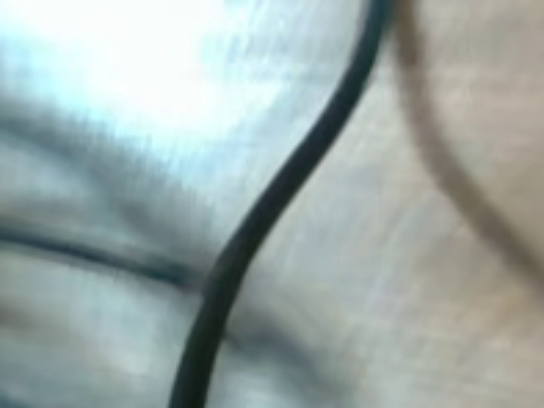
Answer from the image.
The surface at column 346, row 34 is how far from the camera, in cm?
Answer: 13 cm, roughly.
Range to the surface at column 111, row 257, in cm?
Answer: 14 cm, roughly.
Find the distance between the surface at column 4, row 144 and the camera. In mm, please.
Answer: I'd estimate 150 mm.
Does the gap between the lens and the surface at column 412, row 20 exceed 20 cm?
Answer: nope
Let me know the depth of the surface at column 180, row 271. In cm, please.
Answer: Maybe 14 cm.
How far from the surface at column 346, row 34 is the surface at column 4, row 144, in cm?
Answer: 6 cm
